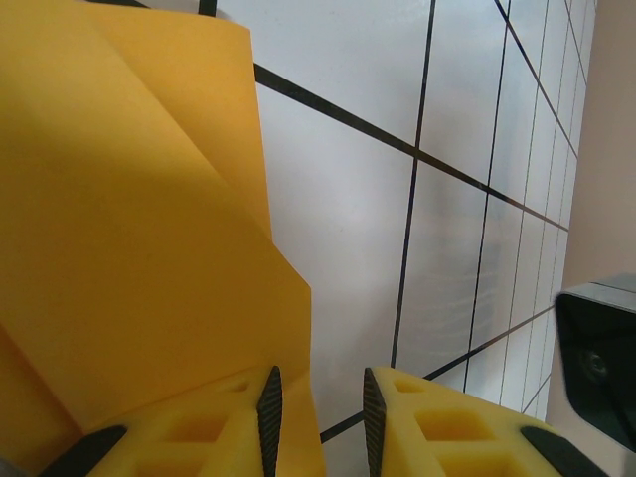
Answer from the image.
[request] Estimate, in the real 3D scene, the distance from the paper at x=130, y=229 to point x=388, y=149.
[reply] 97 millimeters
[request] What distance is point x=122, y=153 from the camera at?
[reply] 64 millimeters
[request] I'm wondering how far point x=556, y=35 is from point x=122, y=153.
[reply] 414 millimeters
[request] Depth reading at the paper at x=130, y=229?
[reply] 66 millimeters
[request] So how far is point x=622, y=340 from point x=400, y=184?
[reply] 82 millimeters
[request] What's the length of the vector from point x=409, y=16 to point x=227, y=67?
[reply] 92 millimeters
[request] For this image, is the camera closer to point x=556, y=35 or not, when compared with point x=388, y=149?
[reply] no
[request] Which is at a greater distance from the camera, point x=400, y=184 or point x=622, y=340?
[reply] point x=400, y=184
